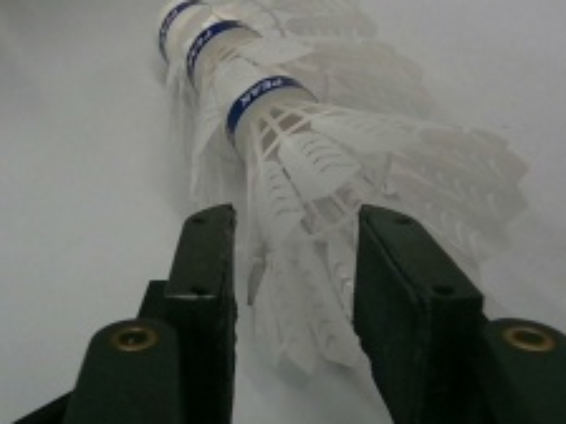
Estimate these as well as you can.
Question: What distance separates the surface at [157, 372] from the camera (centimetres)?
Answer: 6.2

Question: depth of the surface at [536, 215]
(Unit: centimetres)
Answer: 15.1

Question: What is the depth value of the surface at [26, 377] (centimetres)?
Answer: 14.0

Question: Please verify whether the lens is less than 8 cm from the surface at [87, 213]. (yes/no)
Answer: No

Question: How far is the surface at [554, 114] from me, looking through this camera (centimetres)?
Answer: 17.0

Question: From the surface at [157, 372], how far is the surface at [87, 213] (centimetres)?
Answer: 11.9

